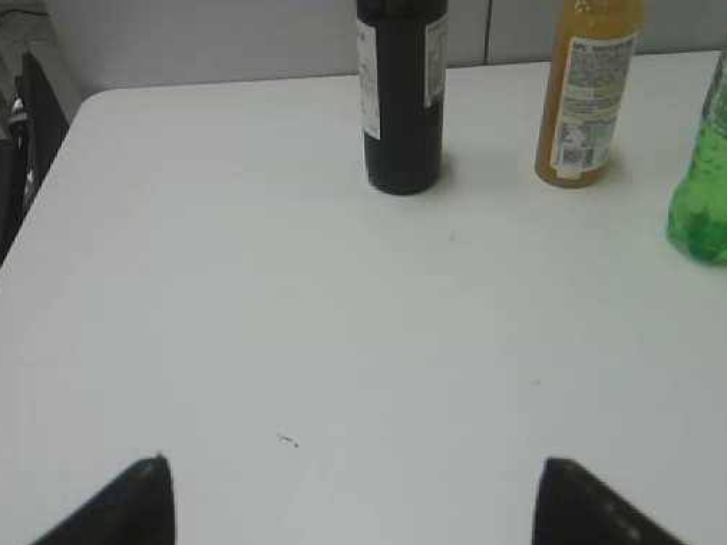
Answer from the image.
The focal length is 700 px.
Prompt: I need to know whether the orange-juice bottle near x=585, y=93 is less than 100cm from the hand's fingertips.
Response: yes

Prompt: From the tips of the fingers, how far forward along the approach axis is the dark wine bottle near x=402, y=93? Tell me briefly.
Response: 39.6cm from the fingertips.

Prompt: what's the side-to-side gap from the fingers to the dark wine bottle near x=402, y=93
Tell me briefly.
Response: About 3.8cm right, I think.

